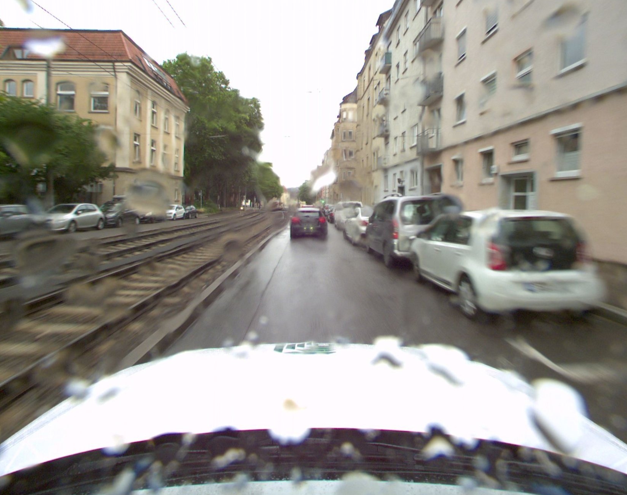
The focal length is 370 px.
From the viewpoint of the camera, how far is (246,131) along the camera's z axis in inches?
2159

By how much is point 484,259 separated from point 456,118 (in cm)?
1386

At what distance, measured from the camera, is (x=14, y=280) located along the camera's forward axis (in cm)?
677

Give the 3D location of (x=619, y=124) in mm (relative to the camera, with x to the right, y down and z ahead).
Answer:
(6629, -2649, 8044)

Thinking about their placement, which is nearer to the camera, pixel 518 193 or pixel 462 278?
pixel 462 278

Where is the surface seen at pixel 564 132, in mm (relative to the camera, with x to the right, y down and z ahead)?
(6690, -3060, 9850)

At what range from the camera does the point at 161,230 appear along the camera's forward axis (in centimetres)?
1953

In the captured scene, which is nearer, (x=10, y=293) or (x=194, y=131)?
(x=10, y=293)

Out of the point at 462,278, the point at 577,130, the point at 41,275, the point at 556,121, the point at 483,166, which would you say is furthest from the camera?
the point at 483,166

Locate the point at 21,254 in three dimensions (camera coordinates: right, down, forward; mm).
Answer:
(-7961, 176, 9847)

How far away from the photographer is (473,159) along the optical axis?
49.2ft

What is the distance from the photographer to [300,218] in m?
16.6

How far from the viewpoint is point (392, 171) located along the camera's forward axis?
28.8m

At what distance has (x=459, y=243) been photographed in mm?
5501

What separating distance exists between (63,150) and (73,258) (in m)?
12.7

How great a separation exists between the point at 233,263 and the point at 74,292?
3732 mm

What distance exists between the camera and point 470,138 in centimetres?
1492

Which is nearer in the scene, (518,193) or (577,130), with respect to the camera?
(577,130)

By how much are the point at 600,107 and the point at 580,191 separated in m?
2.00

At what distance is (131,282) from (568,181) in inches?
424

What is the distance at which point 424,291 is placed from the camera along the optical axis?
6.85m

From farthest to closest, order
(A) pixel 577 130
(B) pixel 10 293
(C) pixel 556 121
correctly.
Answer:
(C) pixel 556 121 → (A) pixel 577 130 → (B) pixel 10 293

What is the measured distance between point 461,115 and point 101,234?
57.7ft
